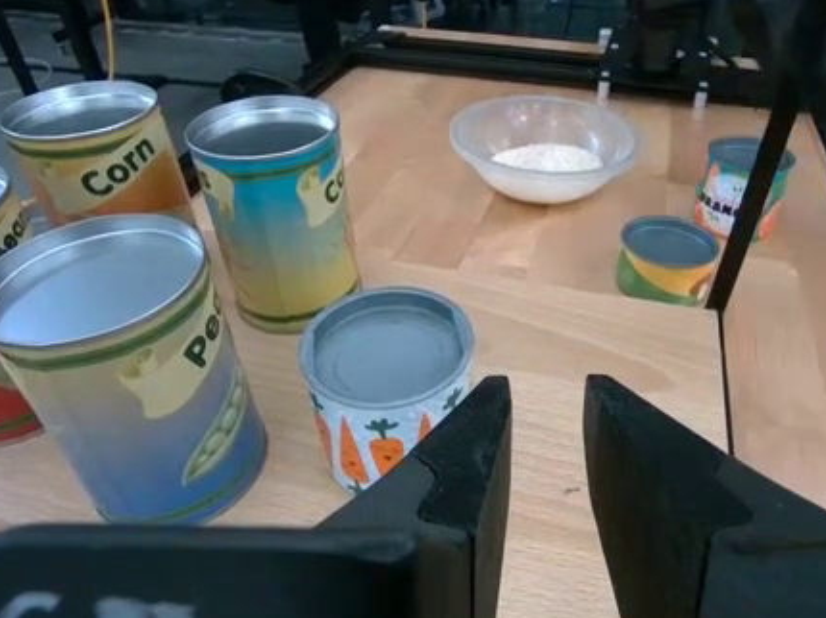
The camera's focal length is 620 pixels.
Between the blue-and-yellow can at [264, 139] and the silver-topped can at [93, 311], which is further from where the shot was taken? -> The blue-and-yellow can is farther.
